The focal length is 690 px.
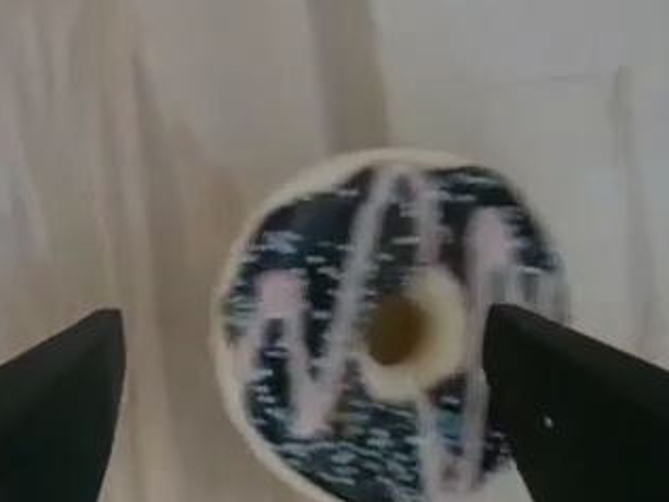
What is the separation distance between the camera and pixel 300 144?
0.18 m

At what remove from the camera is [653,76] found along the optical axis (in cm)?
20.7

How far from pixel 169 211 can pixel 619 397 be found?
11.5cm

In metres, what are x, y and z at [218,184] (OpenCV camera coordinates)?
(-0.030, -0.017, 0.169)

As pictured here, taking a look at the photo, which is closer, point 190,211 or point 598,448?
point 598,448

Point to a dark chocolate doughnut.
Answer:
(385, 332)

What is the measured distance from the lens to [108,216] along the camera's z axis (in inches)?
6.35

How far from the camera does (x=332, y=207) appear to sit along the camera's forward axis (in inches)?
5.88

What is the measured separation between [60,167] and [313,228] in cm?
6.4

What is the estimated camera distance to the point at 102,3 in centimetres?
15.9

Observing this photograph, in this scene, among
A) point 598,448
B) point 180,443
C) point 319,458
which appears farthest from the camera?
point 180,443

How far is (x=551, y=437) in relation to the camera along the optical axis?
0.304 ft

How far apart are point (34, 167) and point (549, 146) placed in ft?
0.45

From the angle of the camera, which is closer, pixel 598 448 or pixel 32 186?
pixel 598 448

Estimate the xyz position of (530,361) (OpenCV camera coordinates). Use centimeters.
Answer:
(2.6, 1.5, 9.7)

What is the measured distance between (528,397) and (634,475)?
21mm

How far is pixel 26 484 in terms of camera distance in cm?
6.7

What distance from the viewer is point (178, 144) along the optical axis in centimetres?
16.6
